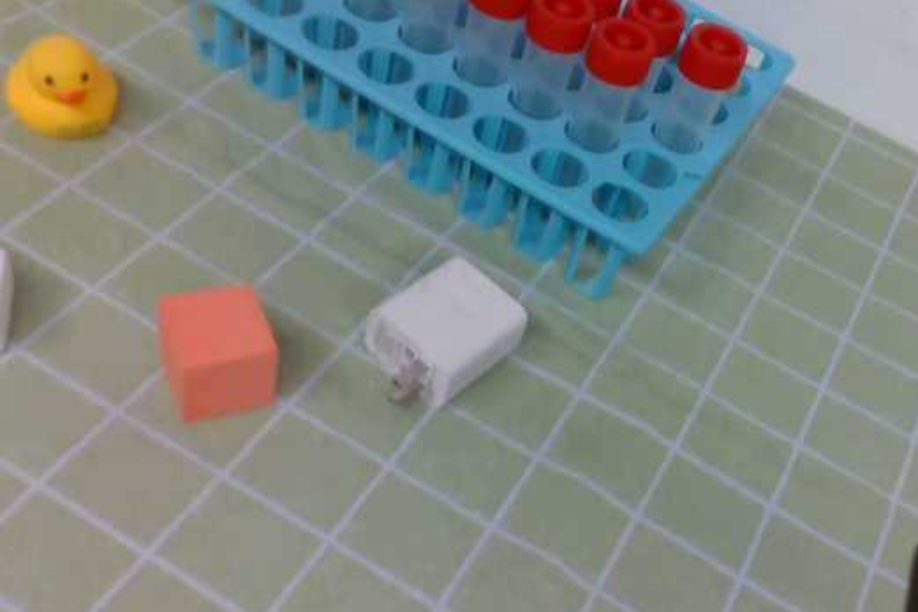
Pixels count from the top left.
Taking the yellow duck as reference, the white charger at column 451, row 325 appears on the right side in the photo.
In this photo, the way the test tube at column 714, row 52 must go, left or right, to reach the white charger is left.
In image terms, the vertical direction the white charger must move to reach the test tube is up.
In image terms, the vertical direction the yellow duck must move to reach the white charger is down.
